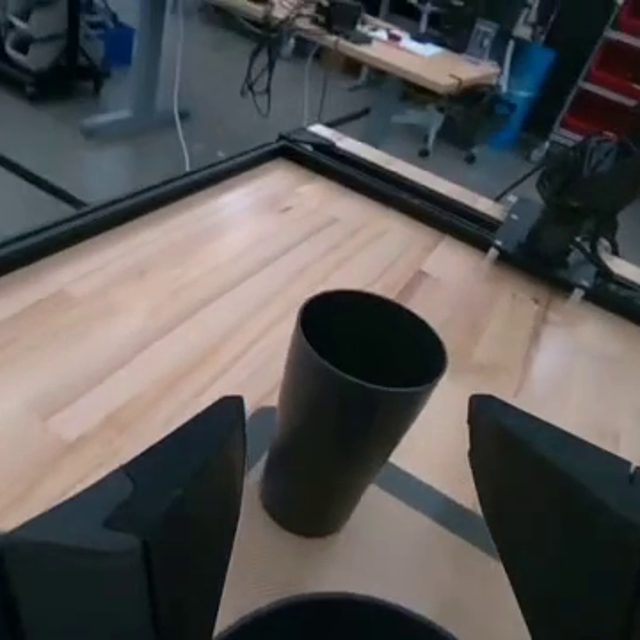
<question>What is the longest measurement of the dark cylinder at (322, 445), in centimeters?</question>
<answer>14.4 cm</answer>
